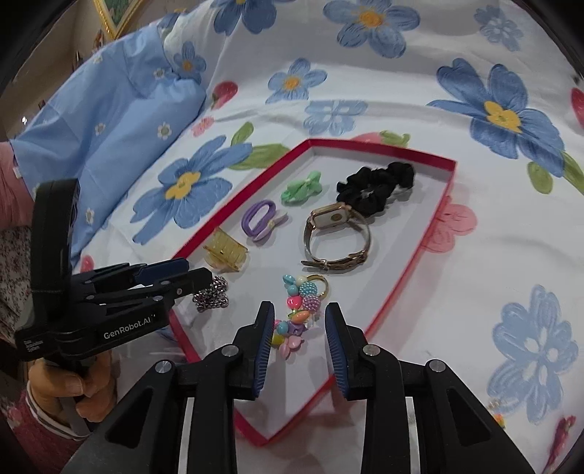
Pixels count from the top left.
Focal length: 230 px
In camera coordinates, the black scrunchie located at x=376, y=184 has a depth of 0.201 m.
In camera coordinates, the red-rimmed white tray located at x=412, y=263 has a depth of 0.135 m.
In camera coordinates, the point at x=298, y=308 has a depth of 0.164 m.
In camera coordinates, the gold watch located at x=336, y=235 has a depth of 0.204 m.
